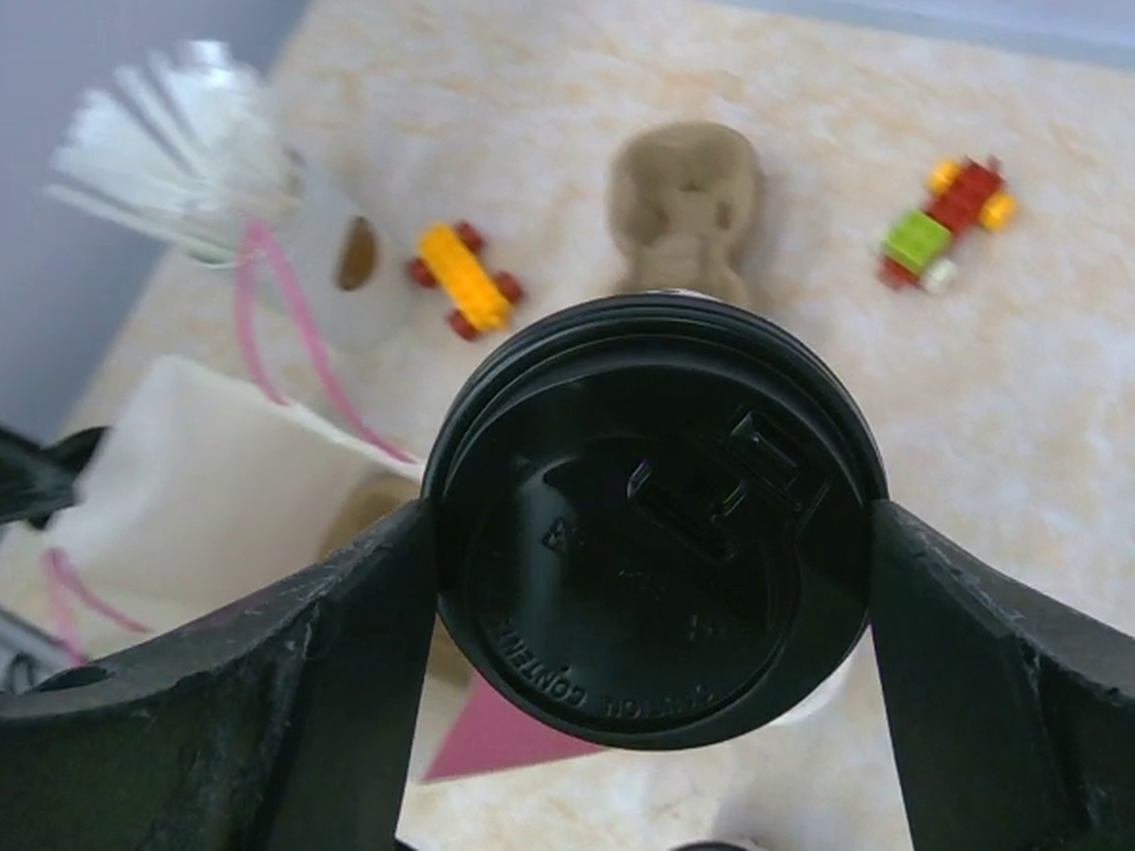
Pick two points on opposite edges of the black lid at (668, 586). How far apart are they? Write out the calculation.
True span ≈ 8.0 cm
Edge pixels: (627, 297), (691, 745)
Span in pixels = √((691 - 627)² + (745 - 297)²) = 453 px
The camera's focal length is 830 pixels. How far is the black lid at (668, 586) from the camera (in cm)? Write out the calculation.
Depth = focal length · true span / span in pixels = 830 · 8.0 / 453 = 14.7 cm
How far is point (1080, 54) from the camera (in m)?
0.630
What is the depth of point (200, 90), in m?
0.493
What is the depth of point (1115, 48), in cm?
62.2
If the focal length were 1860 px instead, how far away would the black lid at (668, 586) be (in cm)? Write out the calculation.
Depth = focal length · true span / span in pixels = 1860 · 8.0 / 453 = 32.8 cm
